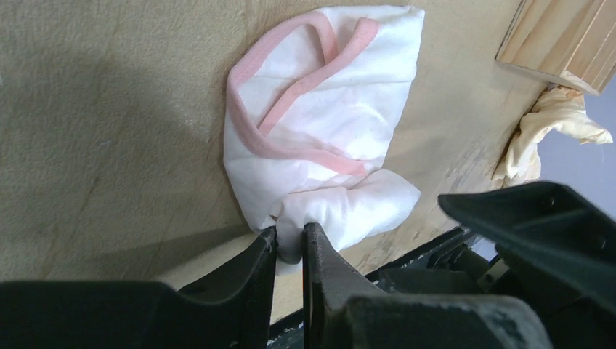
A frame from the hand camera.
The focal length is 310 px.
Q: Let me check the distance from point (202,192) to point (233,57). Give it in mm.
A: 51
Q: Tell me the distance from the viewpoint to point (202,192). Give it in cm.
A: 12.0
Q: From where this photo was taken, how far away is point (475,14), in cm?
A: 20.1
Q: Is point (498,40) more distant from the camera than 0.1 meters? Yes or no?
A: Yes.
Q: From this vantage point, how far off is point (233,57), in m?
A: 0.102
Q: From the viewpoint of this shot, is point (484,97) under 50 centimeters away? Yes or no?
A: Yes.
